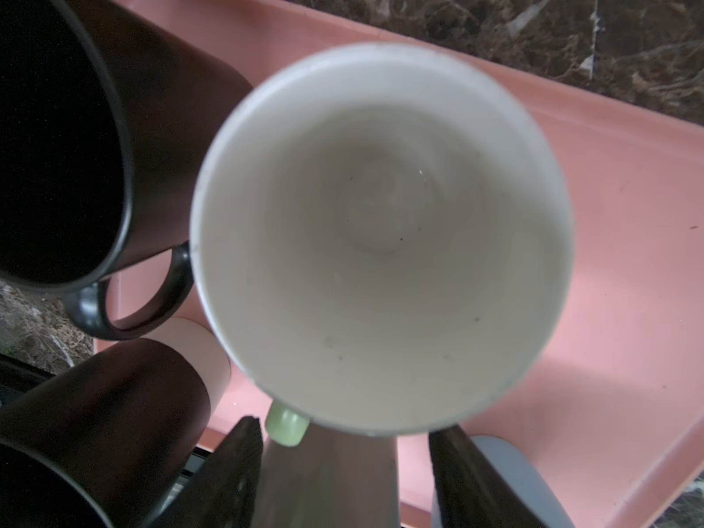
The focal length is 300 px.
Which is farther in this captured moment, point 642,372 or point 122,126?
point 642,372

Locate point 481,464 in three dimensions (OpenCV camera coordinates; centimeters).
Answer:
(3.1, 4.5, 7.2)

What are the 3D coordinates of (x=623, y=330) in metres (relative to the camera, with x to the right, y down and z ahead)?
(0.148, 0.034, 0.165)

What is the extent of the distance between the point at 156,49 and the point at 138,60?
0.52 inches

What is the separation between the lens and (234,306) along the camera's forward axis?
7.8 centimetres

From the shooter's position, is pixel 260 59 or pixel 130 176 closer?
pixel 130 176

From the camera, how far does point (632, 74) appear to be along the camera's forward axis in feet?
0.439

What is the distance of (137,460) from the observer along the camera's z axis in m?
0.129

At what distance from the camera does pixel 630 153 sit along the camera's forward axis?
13.9 centimetres

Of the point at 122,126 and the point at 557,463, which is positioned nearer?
the point at 122,126

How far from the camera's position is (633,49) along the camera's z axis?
13.1cm

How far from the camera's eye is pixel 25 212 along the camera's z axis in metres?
0.104

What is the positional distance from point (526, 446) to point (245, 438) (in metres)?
0.196

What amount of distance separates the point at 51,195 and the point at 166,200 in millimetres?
70

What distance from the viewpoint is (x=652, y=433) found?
0.182 m

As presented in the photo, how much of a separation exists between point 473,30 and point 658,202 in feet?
0.381

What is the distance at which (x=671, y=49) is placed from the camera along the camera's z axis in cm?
12.9
